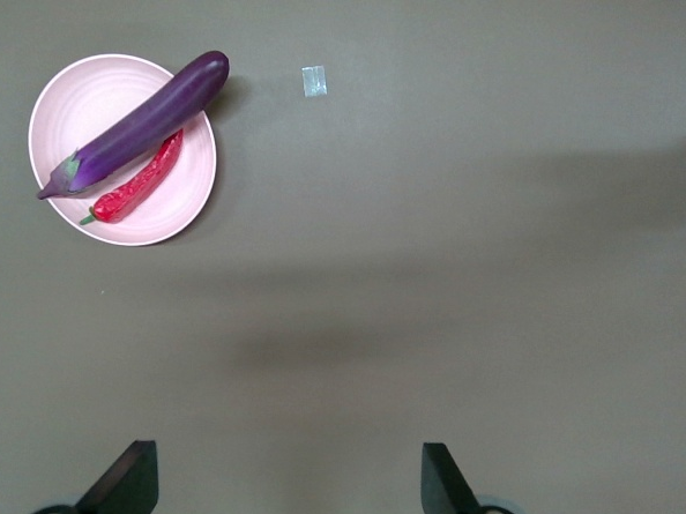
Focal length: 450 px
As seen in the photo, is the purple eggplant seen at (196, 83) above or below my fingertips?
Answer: above
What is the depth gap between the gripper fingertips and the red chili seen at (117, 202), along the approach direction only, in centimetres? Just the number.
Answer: 33.7
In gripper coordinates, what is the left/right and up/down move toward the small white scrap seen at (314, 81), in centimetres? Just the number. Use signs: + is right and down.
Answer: [0.4, -25.3]
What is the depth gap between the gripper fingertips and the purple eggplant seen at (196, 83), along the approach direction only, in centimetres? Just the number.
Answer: 27.9
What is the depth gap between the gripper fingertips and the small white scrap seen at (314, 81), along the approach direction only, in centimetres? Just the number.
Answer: 34.8
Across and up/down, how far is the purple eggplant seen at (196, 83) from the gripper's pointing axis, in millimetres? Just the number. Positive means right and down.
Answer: [-107, -227]
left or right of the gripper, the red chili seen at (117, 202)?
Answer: left
